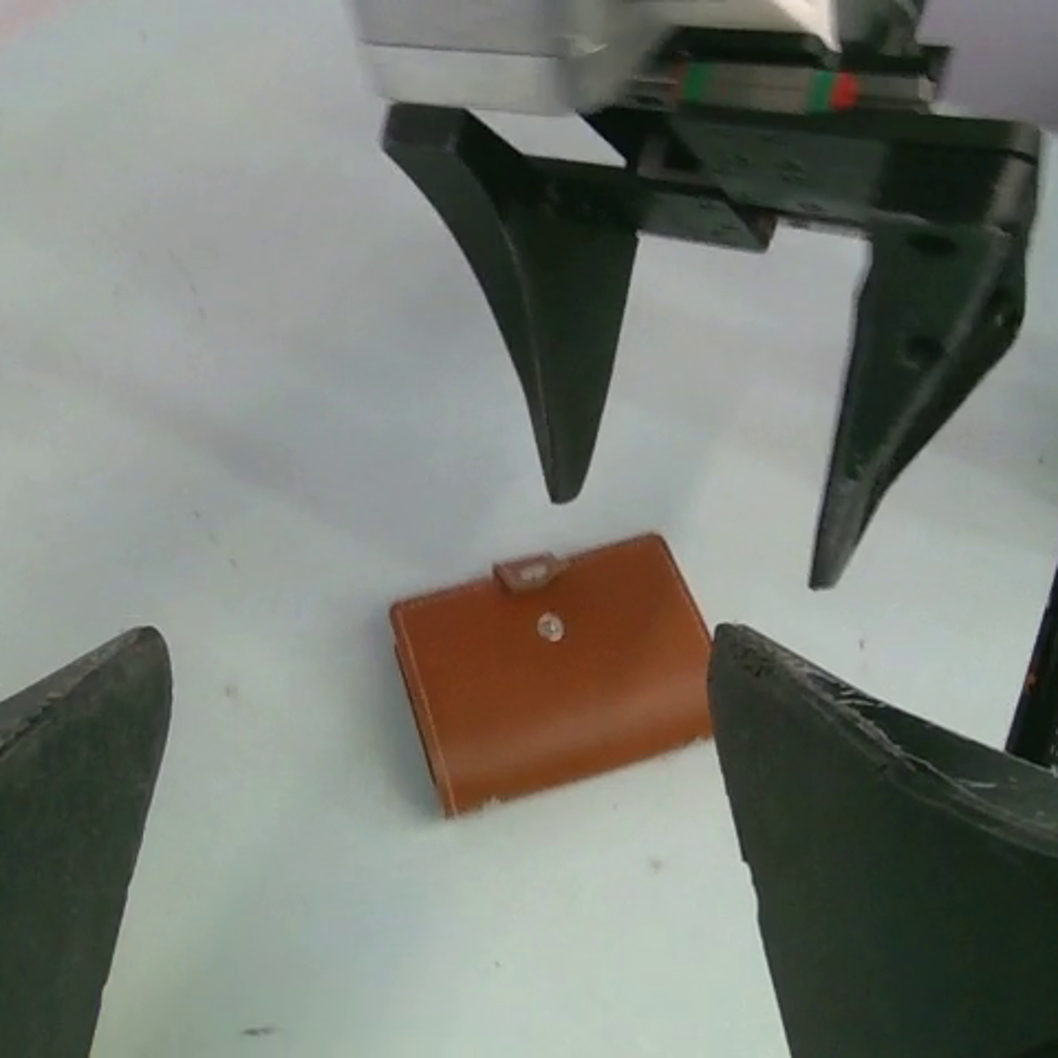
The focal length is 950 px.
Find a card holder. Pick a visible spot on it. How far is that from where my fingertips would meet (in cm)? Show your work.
Where the fingertips would meet: at (438, 645), depth ≈ 14.9 cm
Card holder: at (549, 673), depth ≈ 32.0 cm
Ahead = object depth - fingertip depth = 32.0 - 14.9 = 17.1 cm
Right of the fingertips ≈ 3.6 cm
Down from the fingertips ≈ 3.0 cm
Distance = sqrt(ahead^2 + right^2 + down^2) = sqrt(17.1^2 + 3.6^2 + 3.0^2) = 17.7 cm
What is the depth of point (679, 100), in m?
0.17
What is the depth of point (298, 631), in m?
0.36
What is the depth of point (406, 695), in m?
0.35
